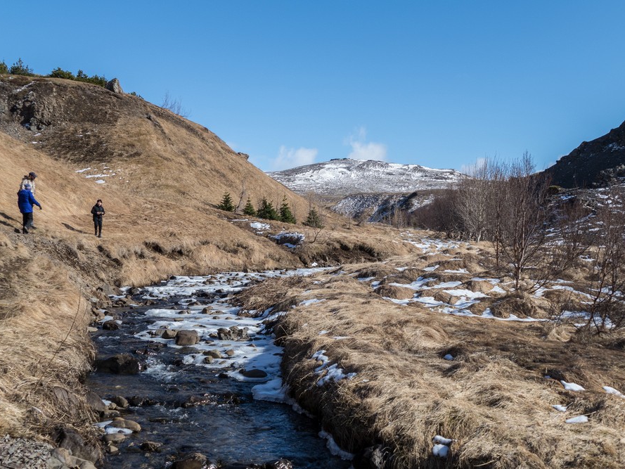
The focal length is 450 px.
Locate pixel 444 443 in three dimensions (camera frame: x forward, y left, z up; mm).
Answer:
(5577, -1664, -2629)

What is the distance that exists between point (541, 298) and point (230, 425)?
10.7 meters

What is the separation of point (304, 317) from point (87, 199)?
23.0m

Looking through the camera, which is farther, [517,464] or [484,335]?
[484,335]

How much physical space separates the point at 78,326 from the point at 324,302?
6.94 meters

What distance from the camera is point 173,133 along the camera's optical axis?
225 ft

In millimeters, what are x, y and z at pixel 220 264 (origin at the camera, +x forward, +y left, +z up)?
(29140, 5990, -1971)

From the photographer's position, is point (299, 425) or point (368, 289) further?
point (368, 289)

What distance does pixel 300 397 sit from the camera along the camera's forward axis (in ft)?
27.3

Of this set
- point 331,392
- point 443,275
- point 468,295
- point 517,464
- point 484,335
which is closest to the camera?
point 517,464

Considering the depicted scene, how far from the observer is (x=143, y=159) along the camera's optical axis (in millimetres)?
56057

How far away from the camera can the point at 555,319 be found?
11.9m

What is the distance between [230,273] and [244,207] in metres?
32.0

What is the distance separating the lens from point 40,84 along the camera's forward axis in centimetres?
6321

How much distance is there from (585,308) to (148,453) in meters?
12.0

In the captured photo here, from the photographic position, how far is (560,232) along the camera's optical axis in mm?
23013

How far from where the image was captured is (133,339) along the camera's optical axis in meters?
12.3

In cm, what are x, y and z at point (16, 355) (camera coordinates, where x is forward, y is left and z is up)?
(742, 486, -199)

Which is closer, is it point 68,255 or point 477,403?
point 477,403

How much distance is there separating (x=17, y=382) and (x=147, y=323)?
7605 millimetres

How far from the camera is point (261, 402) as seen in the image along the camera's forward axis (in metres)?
8.72

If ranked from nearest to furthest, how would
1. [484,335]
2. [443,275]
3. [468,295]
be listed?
1. [484,335]
2. [468,295]
3. [443,275]

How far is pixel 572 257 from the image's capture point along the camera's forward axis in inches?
698
